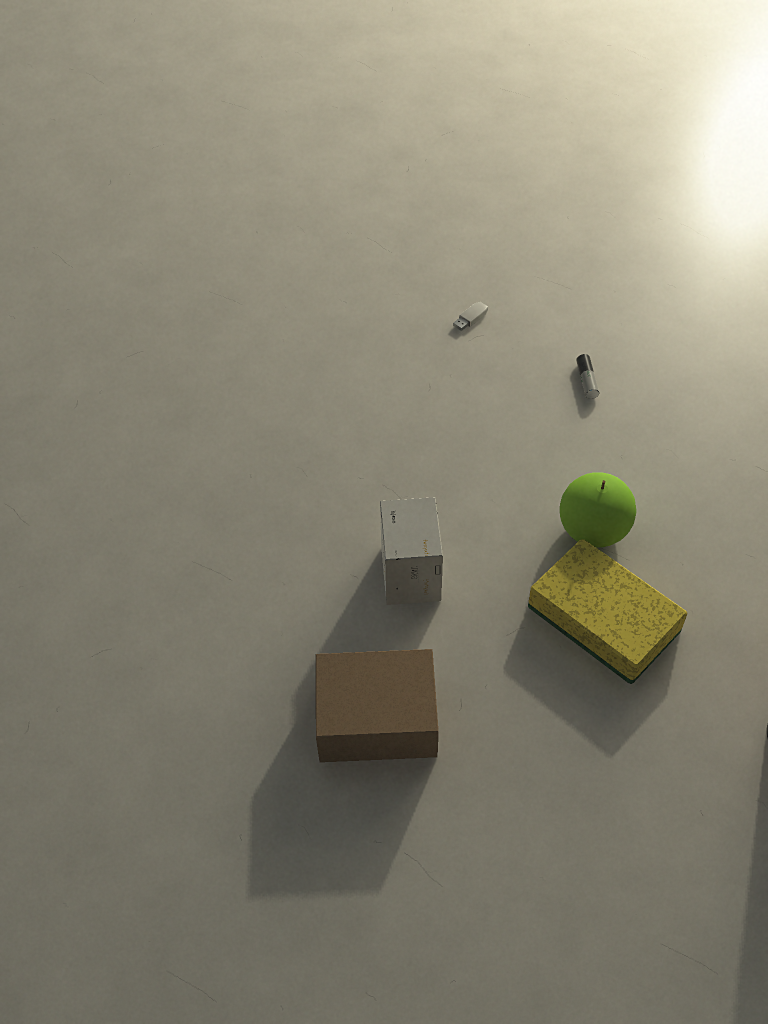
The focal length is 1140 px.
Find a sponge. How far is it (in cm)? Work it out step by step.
Position in the image: (606, 610)
Endpoints: (551, 567), (662, 651)
Span in the image = sqrt((662 - 551)**2 + (651 - 567)**2) = 139 px
True span ~ 11.7 cm
Distance from the camera = focal length * true span / span in the image = 1140 * 11.7 / 139 = 96.0 cm
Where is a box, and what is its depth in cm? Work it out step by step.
Position in the image: (376, 705)
Endpoints: (316, 708), (436, 703)
Span in the image = sqrt((436 - 316)**2 + (708 - 703)**2) = 120 px
True span ~ 9.5 cm
Distance from the camera = focal length * true span / span in the image = 1140 * 9.5 / 120 = 90.2 cm
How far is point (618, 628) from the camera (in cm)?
95.7
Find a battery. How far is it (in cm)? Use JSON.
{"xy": [587, 376], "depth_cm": 115.3}
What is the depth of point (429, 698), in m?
0.903
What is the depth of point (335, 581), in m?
1.027
